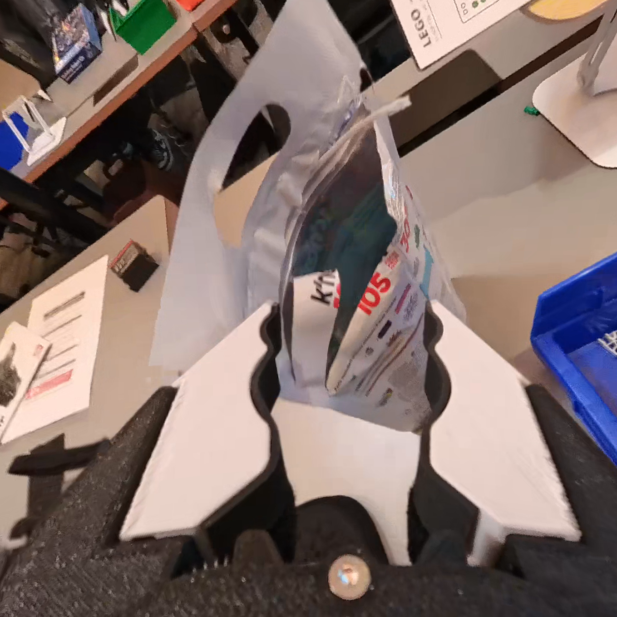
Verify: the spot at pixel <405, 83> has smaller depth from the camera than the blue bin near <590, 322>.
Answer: no
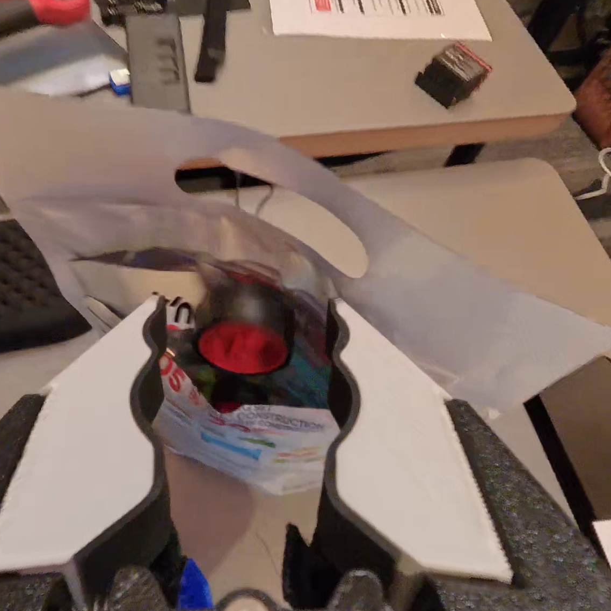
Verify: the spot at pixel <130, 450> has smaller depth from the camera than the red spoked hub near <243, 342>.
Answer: yes
